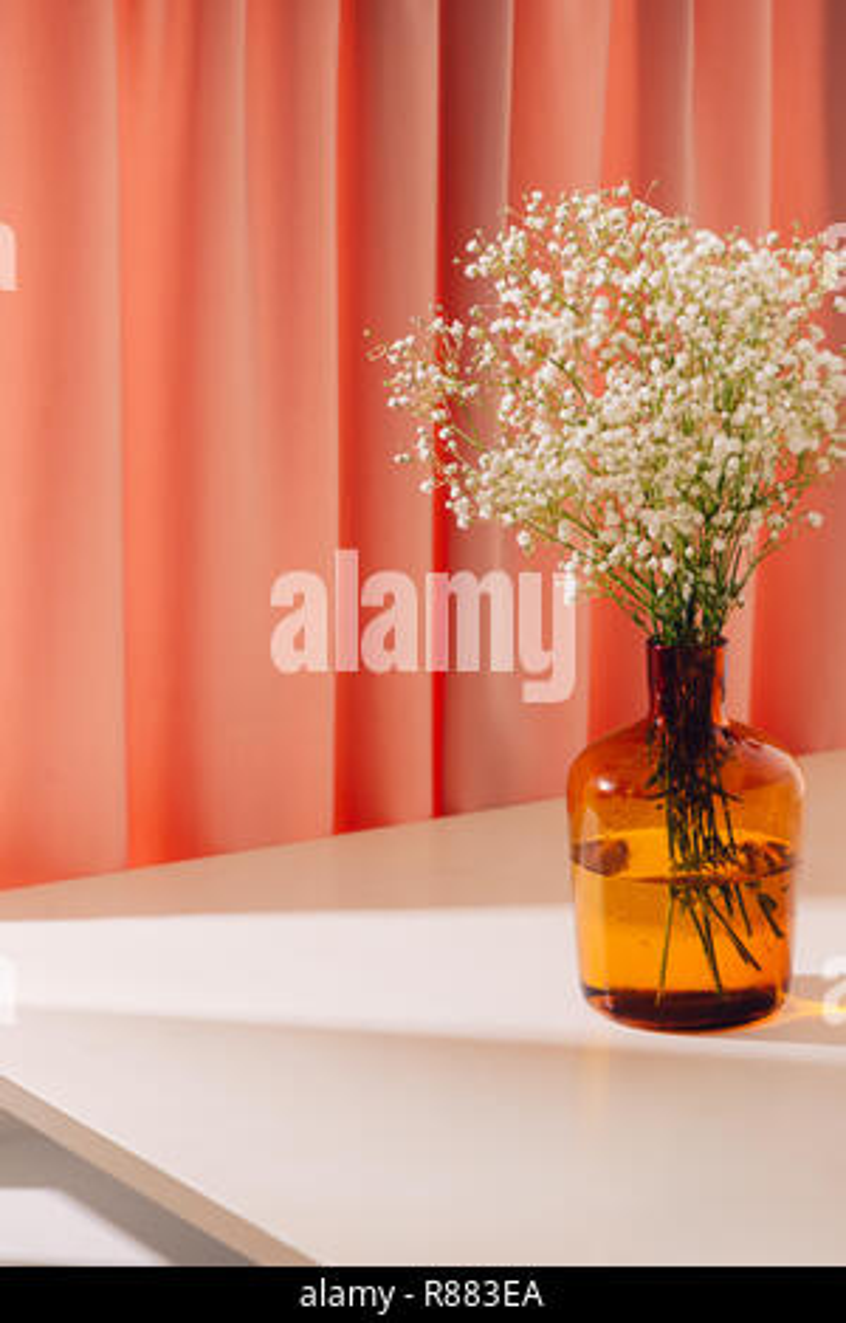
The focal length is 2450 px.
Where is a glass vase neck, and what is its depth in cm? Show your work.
Location: (686, 681)
Endpoints: (647, 669), (723, 692)
Size in the image = sqrt((723 - 647)^2 + (692 - 669)^2) = 79 px
Actual size: about 4.6 cm
Depth = focal length * actual size / size in the image = 2450 * 4.6 / 79 = 142.7 cm
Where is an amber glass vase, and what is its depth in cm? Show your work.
Location: (683, 856)
Endpoints: (681, 1031), (686, 647)
Size in the image = sqrt((686 - 681)^2 + (1031 - 647)^2) = 384 px
Actual size: about 22.4 cm
Depth = focal length * actual size / size in the image = 2450 * 22.4 / 384 = 142.9 cm
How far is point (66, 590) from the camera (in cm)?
185.6
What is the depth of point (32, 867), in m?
1.879
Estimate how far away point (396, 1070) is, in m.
1.429
